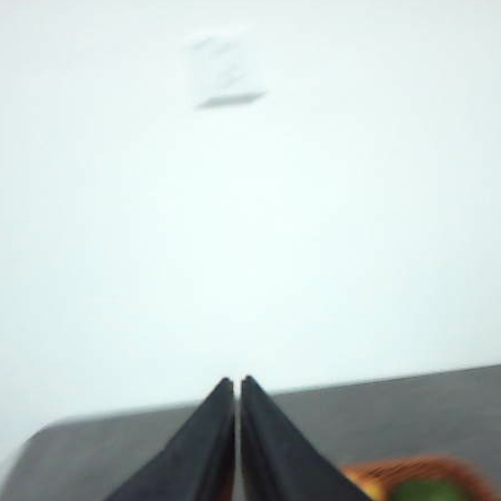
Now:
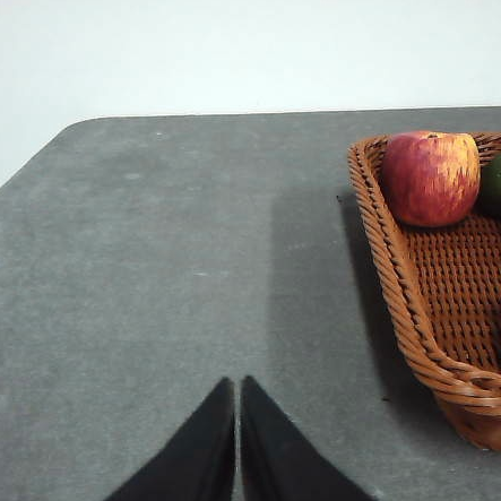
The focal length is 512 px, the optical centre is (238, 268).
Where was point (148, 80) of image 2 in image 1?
[97, 393]
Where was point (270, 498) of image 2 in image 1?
on the gripper
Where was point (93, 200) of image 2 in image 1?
out of view
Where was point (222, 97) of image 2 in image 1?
[162, 398]
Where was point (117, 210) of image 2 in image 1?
out of view
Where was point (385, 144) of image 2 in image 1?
hidden
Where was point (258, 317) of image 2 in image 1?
out of view
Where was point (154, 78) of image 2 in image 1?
[102, 390]
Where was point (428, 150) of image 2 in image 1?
out of view
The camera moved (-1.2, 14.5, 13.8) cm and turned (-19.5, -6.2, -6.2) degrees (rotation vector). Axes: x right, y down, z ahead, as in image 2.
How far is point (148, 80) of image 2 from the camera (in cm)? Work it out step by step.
Same point in image 1: (97, 393)
Lens distortion: small
Corrected for the turn = (97, 393) rotated by (19.5, 6.2, 6.2) degrees = (155, 203)
Shift in y = 203 - 80 = 123 px
Pixels from centre = 203 - 268 = -65 px
Depth = (focal length · move down - pixels from centre · move ahead) / shift = (512 · 14.5 - (-65) · 13.8) / 123 = (7424 - (-897)) / 123 = 8321 / 123 = 67.7 cm
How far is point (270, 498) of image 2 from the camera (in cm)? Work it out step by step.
Same point in image 1: it moves with the camera, so can't triangulate
Depth ≈ 7.9 cm
